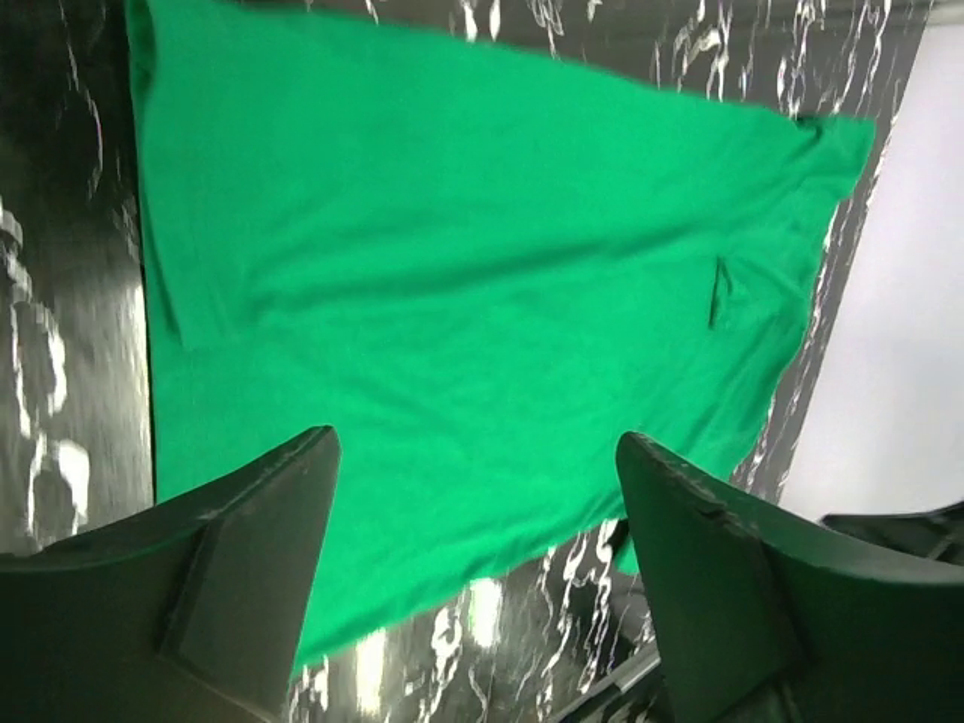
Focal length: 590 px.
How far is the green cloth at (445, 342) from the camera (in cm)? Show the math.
Physical size ≈ 32.1 cm
Opposite edges: (389, 623), (504, 49)
Apparent size = √((504 − 389)² + (623 − 49)²) = 585 px
Distance = focal length × physical size ÷ apparent size = 590 × 32.1 ÷ 585 = 32.4 cm
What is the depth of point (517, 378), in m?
0.35
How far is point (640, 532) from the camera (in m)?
0.13
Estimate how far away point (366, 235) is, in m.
0.26
